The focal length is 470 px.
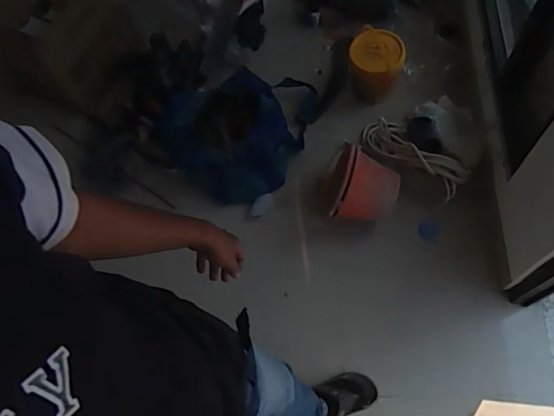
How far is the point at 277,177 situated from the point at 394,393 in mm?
769

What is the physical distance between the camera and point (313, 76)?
5.839 feet

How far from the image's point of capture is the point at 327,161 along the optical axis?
1.515 m

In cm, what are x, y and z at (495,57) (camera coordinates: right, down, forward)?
(69.3, -47.7, 144.2)

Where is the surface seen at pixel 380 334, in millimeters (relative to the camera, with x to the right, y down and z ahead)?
(322, 393, 1439)

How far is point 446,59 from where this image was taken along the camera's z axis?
64.16 inches

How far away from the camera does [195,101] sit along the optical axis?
5.342 feet

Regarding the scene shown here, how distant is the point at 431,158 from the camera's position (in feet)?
4.706

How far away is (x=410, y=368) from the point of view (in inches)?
54.77

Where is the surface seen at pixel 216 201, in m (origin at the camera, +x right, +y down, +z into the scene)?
(-0.204, -0.023, 1.609)

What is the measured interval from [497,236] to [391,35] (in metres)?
0.737

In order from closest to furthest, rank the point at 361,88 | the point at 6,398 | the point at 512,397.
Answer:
the point at 6,398
the point at 512,397
the point at 361,88

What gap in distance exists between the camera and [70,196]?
44.5 centimetres

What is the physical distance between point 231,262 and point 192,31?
1315mm

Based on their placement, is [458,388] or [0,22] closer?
[458,388]

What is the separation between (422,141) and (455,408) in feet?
2.715

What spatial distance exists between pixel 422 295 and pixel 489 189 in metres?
0.383

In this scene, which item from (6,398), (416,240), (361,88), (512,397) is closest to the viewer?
(6,398)

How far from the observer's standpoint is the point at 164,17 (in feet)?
5.877

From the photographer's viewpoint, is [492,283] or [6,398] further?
[492,283]

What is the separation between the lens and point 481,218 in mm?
1392

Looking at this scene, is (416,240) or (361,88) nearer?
(416,240)

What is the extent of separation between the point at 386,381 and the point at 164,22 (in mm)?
1486
